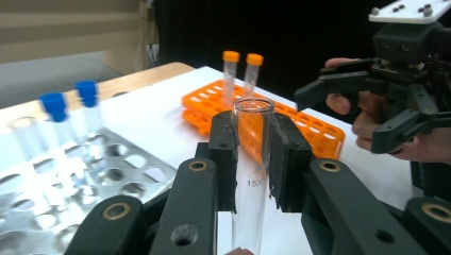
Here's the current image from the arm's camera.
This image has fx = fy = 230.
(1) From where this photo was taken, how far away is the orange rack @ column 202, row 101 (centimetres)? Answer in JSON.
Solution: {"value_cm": 36.8}
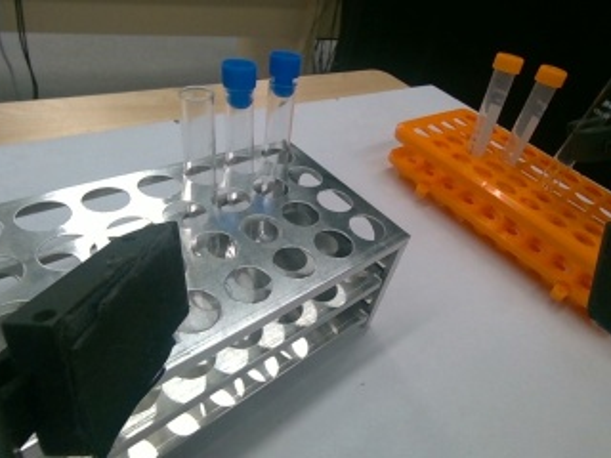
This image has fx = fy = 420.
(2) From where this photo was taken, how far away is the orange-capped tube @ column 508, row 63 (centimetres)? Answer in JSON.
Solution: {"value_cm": 31.7}
